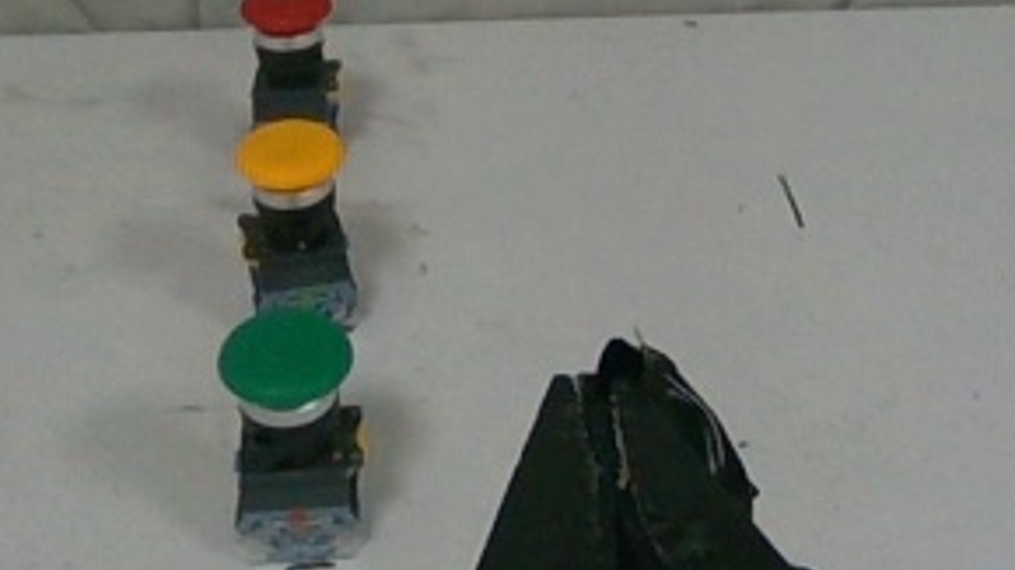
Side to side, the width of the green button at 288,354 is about 35 mm.
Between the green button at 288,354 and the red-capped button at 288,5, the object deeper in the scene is the red-capped button.
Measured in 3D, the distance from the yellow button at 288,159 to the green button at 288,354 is 102 mm.
